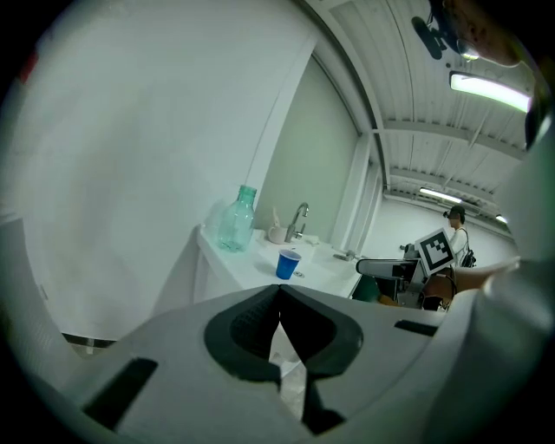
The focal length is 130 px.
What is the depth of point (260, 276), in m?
0.357
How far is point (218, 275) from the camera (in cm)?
31.3
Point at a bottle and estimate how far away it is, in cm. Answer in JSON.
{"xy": [238, 218], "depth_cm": 44.7}
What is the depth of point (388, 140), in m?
1.881
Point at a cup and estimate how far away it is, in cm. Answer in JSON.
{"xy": [288, 261], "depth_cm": 36.7}
